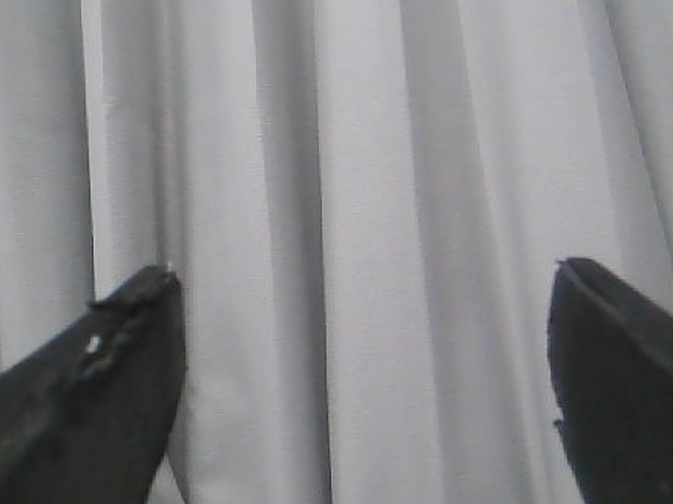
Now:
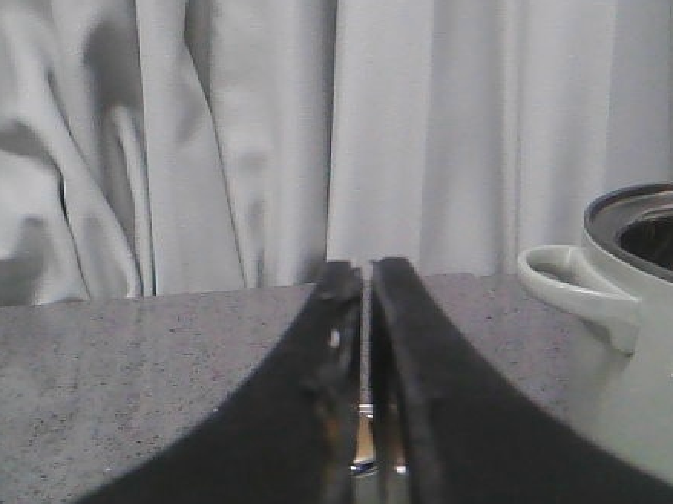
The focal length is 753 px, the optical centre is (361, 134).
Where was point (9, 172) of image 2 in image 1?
out of view
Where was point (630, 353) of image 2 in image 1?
out of view
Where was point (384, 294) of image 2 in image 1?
on the gripper
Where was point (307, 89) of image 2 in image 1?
[299, 476]
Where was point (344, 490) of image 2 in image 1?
on the gripper
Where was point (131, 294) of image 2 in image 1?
out of view
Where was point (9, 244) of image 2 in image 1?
out of view
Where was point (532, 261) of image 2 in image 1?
out of view
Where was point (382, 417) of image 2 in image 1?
on the gripper
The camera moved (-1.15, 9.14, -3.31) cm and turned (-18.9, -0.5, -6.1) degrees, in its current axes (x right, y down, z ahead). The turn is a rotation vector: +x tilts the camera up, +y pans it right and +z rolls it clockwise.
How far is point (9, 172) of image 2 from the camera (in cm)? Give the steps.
Same point in image 1: out of view, so can't triangulate
Depth by eye: about 65.3 cm
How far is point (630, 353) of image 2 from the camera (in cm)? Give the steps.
Same point in image 1: out of view, so can't triangulate
Depth by eye: about 32.0 cm
